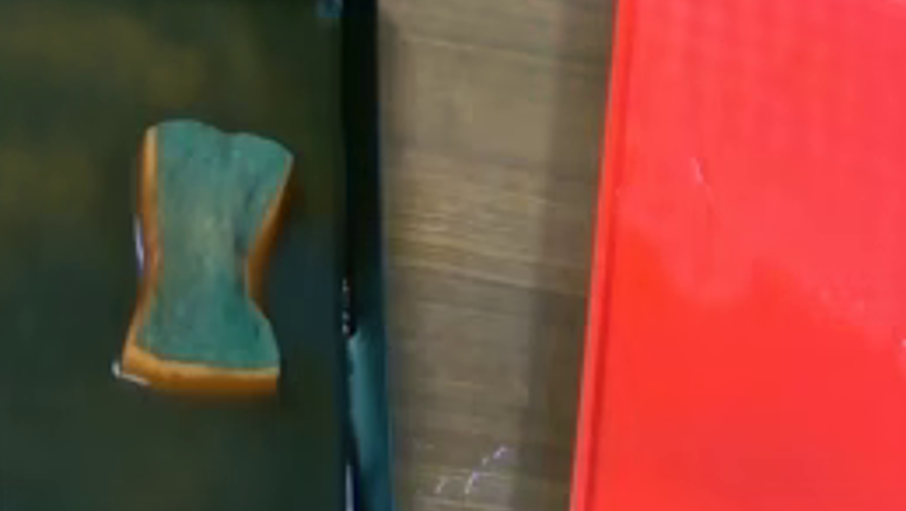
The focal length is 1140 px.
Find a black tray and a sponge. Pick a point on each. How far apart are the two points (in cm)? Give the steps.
Black tray: pixel (89, 5), depth: about 43.8 cm
Sponge: pixel (215, 173), depth: about 39.8 cm
Gap in the image plane: about 9.0 cm
Depth gap = 43.8 - 39.8 = 4.0 cm
Straight-line distance = sqrt(gap in the image plane^2 + depth gap^2) = sqrt(9.0^2 + 4.0^2) = 9.8 cm
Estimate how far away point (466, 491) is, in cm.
41.9
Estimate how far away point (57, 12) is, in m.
0.434
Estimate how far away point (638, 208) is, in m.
0.469
